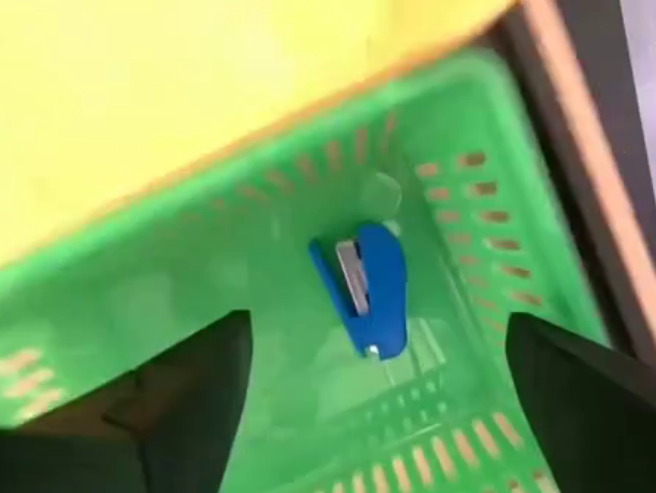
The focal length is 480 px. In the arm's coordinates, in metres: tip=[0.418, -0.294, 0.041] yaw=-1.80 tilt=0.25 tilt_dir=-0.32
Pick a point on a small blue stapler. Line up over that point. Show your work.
Small blue stapler: pixel (364, 289)
Spot straight below the gripper: (373, 305)
Error right in the image ≈ -0.003 m
Error up in the image ≈ 0.004 m
Image right, in the arm's axes = (cos(yaw), sin(yaw)) = (cos(-1.80), sin(-1.80)) = (-0.227, -0.974)
Image up, in the arm's axes = (-sin(yaw), cos(yaw)) = (0.974, -0.227)
Move = error right × image right + error up × image up = -0.003 × (-0.227, -0.974) + 0.004 × (0.974, -0.227) = (0.005, 0.002) m
Goal = tip + move = (0.418, -0.294) + (0.005, 0.002) = (0.423, -0.292) m
Length of the move = √(0.005² + 0.002²) = 0.005 m
Lined up already (within 0.02 m)? 0.005 < 0.02, so yes
